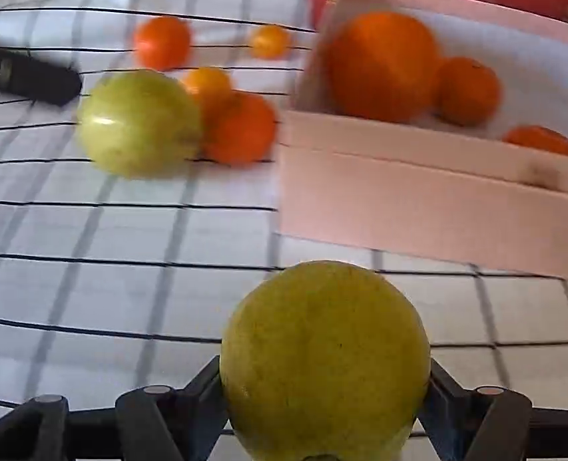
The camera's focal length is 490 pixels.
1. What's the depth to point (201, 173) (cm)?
27.4 cm
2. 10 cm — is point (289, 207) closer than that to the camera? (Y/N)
N
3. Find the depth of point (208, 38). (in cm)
40.5 cm
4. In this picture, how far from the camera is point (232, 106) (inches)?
10.2 in
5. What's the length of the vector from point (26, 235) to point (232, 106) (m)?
0.131 m
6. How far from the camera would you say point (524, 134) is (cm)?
23.9 cm
